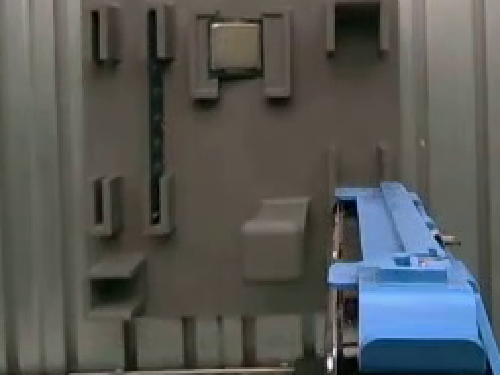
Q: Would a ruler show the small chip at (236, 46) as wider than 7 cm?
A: nope
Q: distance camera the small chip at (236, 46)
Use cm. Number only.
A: 50.3
